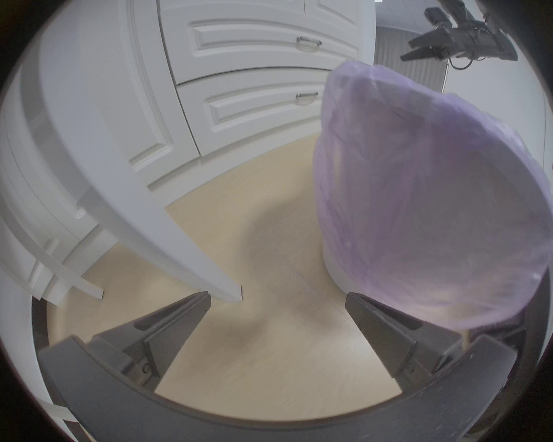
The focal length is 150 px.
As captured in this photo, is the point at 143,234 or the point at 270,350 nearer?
the point at 143,234

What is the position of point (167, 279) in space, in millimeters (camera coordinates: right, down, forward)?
(-207, 111, 234)

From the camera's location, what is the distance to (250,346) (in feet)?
0.56

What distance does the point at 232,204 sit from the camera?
0.34 meters

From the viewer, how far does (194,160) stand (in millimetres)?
338

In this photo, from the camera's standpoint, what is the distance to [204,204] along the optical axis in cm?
35.1

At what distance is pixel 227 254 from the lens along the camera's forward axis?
0.864 feet

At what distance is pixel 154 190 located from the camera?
1.012ft

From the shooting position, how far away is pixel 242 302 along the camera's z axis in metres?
0.21

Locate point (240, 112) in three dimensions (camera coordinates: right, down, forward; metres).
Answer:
(-0.095, -0.286, 0.333)

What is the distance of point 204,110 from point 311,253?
1.264 ft

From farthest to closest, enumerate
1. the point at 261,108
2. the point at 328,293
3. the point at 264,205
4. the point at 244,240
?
the point at 261,108
the point at 264,205
the point at 244,240
the point at 328,293

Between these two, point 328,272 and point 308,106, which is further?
point 308,106

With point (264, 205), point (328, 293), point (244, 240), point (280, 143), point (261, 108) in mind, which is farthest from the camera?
point (280, 143)

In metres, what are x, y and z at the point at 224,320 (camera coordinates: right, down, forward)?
(-0.078, 0.149, 0.192)

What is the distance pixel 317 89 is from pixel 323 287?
62.5cm

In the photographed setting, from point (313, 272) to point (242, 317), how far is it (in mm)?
131

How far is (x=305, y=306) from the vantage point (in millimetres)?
201

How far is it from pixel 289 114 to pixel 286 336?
0.58 m

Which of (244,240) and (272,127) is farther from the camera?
(272,127)

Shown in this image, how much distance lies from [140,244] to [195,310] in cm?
4.8

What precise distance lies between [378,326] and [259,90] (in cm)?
49.2

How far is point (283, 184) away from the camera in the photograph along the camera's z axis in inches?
14.72
